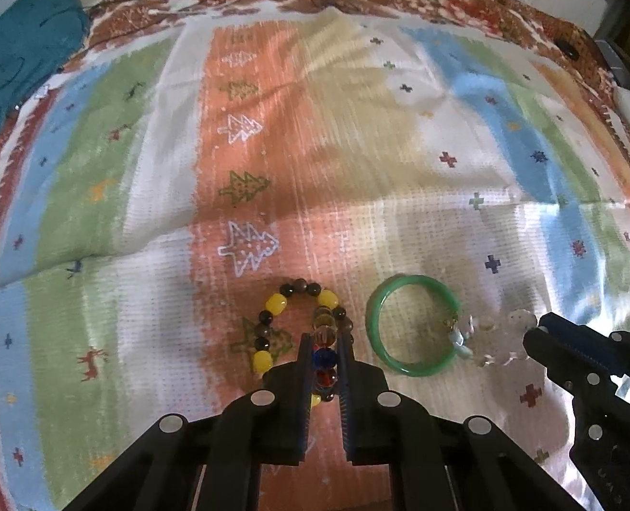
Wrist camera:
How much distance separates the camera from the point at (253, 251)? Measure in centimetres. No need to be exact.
~20 cm
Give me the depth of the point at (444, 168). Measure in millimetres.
~249 mm
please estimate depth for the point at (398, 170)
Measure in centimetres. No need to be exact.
~24 cm
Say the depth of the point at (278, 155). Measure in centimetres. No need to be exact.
~25 cm
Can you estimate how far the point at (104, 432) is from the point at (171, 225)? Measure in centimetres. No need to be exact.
~17 cm
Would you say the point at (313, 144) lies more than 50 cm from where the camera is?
no
